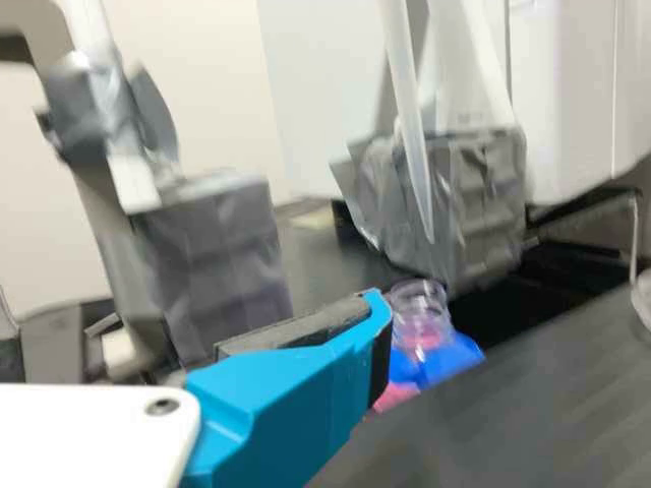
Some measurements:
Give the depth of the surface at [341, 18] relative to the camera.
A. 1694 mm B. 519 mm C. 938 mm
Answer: B
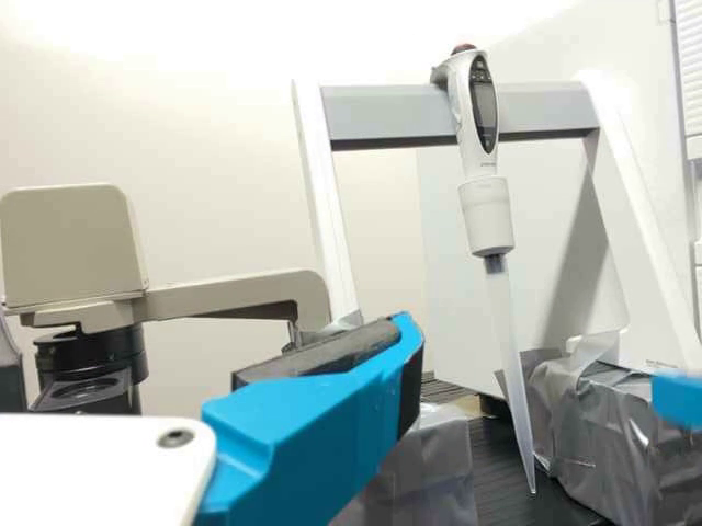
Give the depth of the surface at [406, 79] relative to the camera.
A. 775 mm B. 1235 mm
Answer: B
